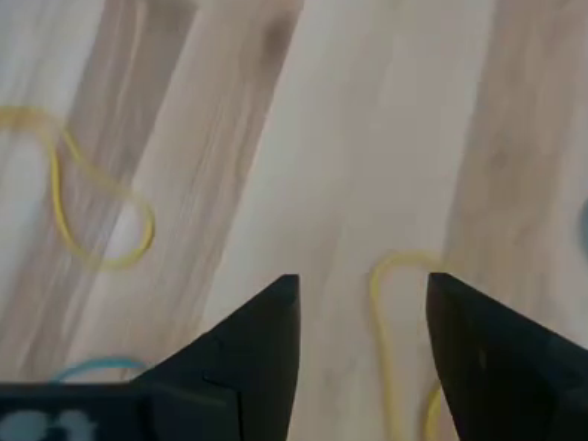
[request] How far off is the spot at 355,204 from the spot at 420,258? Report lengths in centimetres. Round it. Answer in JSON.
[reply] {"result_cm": 4}
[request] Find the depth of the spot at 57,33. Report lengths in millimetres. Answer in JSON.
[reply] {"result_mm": 208}
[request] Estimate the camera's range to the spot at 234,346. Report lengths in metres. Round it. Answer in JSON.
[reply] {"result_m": 0.07}
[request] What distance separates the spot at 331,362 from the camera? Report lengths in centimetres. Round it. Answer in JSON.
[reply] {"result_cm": 19}
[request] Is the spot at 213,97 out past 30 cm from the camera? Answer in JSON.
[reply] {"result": false}
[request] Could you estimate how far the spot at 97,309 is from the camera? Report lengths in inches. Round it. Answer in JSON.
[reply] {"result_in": 8}
